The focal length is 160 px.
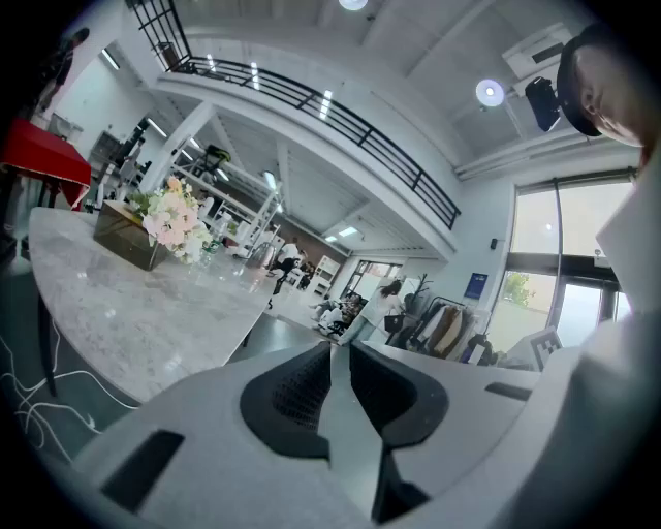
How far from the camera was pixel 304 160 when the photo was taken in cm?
287.6

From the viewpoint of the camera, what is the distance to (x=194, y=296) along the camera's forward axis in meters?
0.332

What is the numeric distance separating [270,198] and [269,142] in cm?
188.0

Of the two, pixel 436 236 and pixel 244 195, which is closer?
pixel 436 236

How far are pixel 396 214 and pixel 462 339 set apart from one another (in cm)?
217.8

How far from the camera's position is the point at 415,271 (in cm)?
374.4

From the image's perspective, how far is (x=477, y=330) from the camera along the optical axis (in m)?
1.609

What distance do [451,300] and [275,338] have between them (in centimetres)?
291.3

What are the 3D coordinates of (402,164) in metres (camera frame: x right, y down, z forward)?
(1.298, -1.980, 2.700)

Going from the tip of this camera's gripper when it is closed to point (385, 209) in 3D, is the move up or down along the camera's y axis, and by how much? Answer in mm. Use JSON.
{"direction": "up", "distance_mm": 995}

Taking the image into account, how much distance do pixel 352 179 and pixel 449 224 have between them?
2.554 metres

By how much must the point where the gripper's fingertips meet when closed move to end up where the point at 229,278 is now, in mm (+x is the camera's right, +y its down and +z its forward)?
(-471, 11, 486)

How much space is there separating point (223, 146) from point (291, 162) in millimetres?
2283

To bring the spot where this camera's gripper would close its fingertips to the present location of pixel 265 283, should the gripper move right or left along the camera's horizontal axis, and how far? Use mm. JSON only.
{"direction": "left", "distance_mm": 419}

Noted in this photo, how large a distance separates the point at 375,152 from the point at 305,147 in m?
1.348

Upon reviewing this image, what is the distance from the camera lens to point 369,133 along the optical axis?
7.972ft

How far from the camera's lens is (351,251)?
6.367 meters

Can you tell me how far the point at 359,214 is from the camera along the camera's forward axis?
371.4 centimetres

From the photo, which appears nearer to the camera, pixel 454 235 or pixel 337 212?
pixel 454 235

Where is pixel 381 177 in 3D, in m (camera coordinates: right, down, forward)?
(0.702, -1.371, 2.250)

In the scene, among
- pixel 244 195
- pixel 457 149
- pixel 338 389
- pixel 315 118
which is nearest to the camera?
pixel 338 389

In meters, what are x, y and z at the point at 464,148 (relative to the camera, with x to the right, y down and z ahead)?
(3.000, -2.733, 2.576)

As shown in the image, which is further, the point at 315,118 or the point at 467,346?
the point at 315,118

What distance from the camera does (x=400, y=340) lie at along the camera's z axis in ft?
8.344

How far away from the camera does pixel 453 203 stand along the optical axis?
3.033 metres

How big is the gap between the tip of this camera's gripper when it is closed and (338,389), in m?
1.895

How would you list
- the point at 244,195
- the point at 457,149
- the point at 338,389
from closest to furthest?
the point at 338,389 < the point at 457,149 < the point at 244,195
